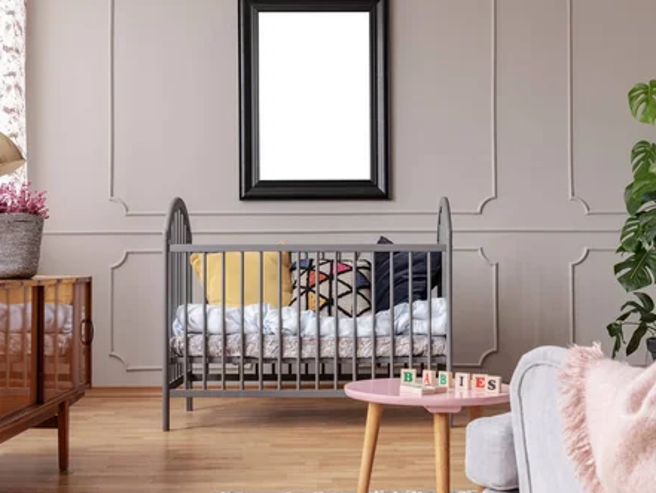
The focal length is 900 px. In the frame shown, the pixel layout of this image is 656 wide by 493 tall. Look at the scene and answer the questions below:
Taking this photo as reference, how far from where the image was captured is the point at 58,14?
429 cm

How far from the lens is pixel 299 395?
337 cm

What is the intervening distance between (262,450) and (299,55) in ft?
6.55

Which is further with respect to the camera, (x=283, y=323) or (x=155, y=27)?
(x=155, y=27)

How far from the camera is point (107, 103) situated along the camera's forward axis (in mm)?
4287

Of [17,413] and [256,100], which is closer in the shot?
[17,413]

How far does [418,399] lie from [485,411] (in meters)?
2.04

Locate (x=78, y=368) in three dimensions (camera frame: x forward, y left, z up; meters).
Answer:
(2.80, 0.77, -0.38)

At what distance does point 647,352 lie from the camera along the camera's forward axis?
413 cm

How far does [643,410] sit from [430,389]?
1.13 m

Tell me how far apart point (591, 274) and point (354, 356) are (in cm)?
143

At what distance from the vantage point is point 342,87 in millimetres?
4219

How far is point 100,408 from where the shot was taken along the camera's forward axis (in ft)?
12.7

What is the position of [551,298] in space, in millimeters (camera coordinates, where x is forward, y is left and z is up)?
(4188, -1054, -246)

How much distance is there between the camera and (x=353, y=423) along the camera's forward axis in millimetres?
3492

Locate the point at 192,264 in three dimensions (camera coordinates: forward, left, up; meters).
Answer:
(3.94, 0.59, -0.08)

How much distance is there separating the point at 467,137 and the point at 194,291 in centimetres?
147

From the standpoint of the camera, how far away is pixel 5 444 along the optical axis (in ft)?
10.2

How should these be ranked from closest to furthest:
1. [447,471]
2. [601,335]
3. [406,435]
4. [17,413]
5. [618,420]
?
[618,420] → [447,471] → [17,413] → [406,435] → [601,335]

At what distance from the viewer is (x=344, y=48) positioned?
4212 millimetres

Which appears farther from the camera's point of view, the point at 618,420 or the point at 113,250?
the point at 113,250

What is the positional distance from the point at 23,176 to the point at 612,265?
274cm

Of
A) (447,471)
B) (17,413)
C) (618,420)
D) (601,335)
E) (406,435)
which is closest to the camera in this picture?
(618,420)
